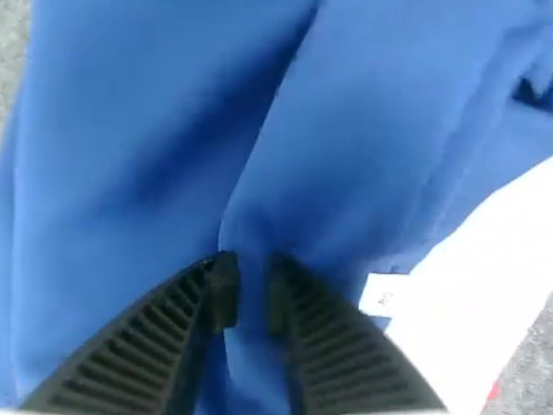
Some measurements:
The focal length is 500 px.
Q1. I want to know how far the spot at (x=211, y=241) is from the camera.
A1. Roughly 15.5 centimeters.

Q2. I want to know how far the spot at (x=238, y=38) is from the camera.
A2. Roughly 14.0 centimeters.

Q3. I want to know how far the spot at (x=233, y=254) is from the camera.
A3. Roughly 13.6 centimeters.

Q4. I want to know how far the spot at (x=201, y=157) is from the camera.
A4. Roughly 15.2 centimeters.

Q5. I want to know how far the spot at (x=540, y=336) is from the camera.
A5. Roughly 20.2 centimeters.

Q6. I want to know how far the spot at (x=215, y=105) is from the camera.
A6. Roughly 14.7 centimeters.

